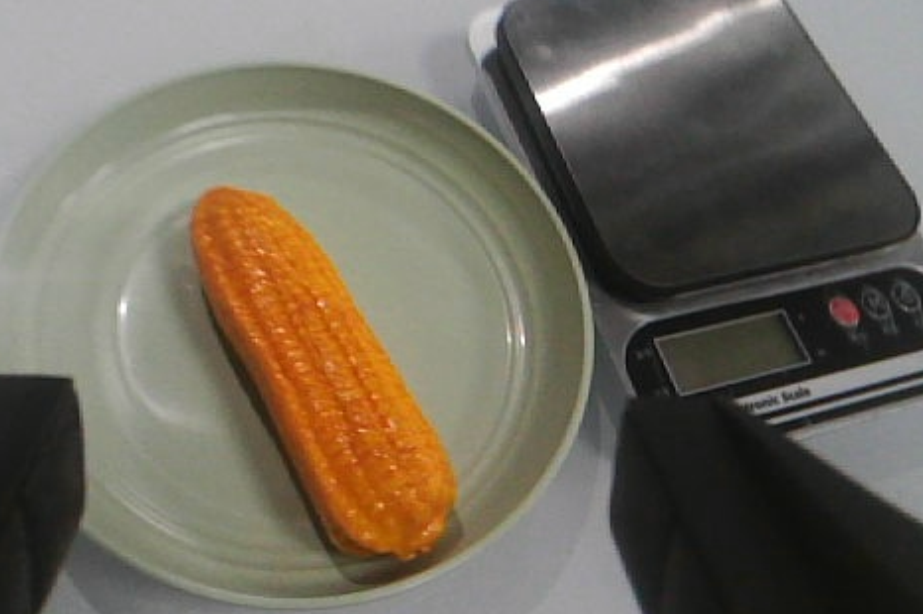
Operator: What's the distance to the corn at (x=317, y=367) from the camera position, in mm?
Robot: Estimated at 289 mm.
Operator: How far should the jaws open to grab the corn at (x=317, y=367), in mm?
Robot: Something like 40 mm.
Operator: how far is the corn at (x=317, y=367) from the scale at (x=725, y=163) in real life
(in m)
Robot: My estimate is 0.18 m.
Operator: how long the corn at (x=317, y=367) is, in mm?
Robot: 134 mm end to end.
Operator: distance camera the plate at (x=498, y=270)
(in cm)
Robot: About 36 cm.
